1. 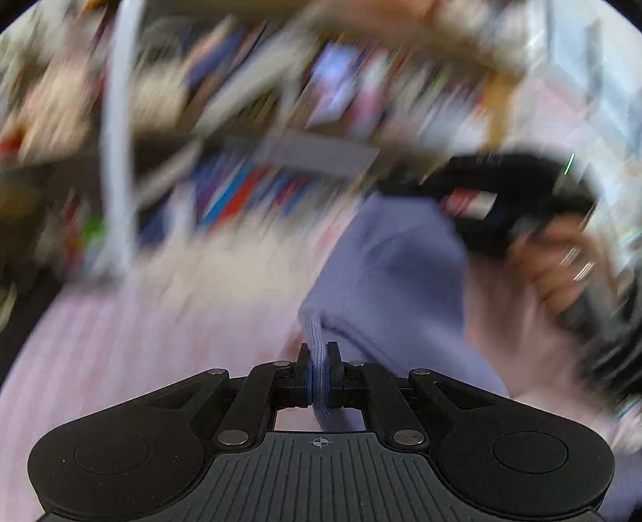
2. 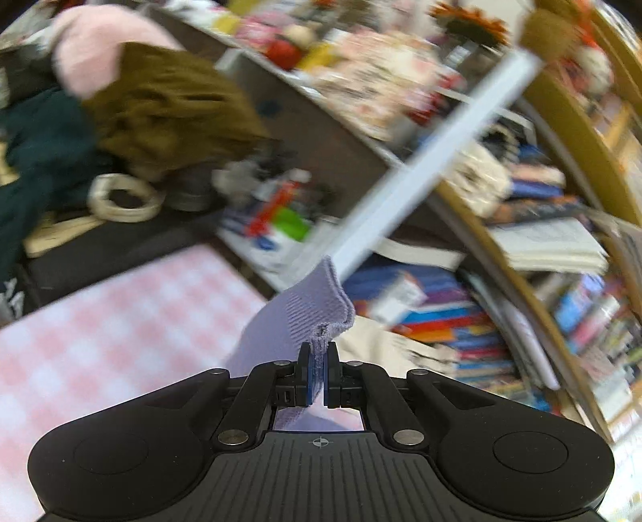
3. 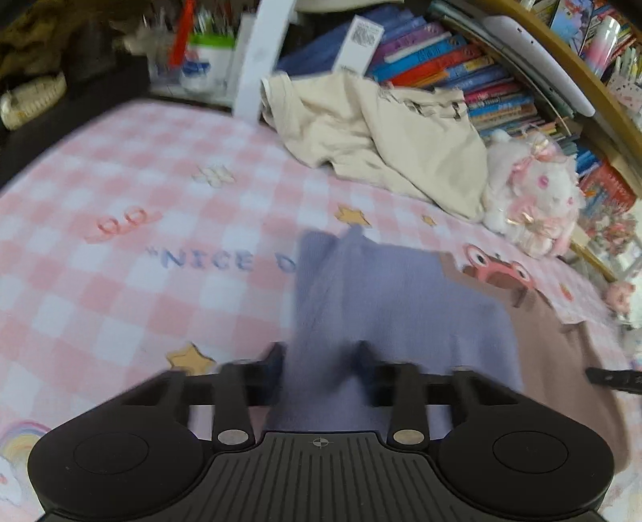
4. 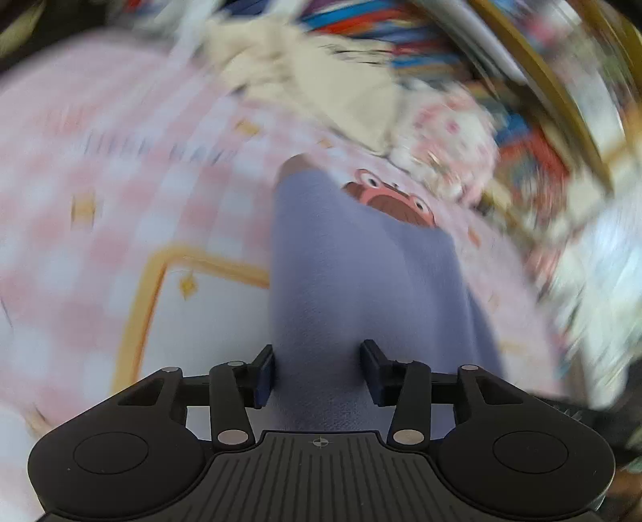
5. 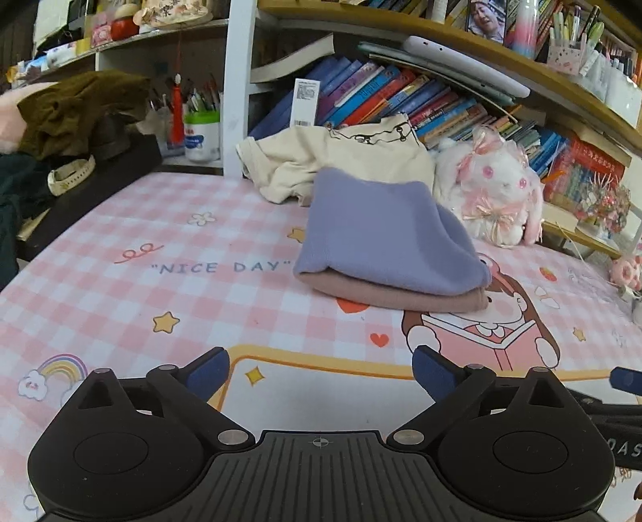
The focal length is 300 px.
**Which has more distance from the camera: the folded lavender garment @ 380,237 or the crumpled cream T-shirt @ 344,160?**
crumpled cream T-shirt

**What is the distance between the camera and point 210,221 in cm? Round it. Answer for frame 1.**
58

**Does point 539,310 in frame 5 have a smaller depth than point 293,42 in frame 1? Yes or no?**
yes

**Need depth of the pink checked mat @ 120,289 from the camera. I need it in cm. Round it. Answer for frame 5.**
26

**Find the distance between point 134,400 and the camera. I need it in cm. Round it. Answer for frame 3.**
7

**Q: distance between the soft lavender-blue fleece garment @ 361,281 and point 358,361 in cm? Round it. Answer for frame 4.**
5

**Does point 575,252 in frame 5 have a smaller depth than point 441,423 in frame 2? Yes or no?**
no

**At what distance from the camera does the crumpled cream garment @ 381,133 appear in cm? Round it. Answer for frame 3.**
34

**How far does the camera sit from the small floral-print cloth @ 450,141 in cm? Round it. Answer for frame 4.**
39

